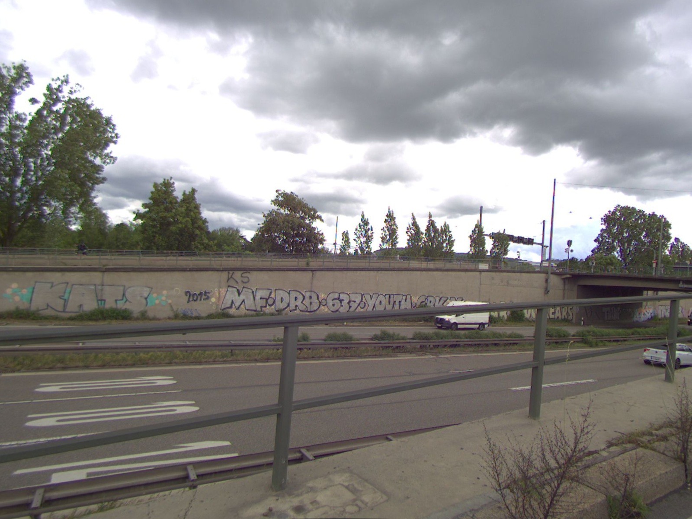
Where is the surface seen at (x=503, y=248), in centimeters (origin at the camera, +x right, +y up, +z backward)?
(2494, 167, -6774)

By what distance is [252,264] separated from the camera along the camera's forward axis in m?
34.6

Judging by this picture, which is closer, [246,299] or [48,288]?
[48,288]

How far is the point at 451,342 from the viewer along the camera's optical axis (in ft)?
87.5

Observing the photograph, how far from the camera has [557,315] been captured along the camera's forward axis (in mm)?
57279

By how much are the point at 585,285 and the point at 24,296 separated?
2556 inches

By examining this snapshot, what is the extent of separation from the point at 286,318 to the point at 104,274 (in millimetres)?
13784

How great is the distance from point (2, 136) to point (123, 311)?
70.4ft

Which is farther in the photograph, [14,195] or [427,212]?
[427,212]

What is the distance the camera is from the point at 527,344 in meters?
29.4

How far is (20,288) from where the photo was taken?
2684cm

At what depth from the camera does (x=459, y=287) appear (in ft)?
157

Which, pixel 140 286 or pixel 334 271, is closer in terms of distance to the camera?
pixel 140 286

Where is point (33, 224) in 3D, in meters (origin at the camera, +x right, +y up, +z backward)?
(-30.03, 3.23, -40.75)

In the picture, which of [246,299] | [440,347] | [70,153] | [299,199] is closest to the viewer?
[440,347]

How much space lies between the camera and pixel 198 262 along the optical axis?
127 ft

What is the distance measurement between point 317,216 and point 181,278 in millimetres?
20333

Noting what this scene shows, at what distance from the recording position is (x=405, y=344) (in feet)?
81.6

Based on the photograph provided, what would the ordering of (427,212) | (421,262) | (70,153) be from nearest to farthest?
(70,153)
(421,262)
(427,212)

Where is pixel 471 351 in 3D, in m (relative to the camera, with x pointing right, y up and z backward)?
(7.38, -5.24, -25.12)

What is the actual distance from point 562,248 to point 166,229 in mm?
49864

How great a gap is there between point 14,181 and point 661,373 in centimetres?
4808

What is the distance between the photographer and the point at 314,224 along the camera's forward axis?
160 feet
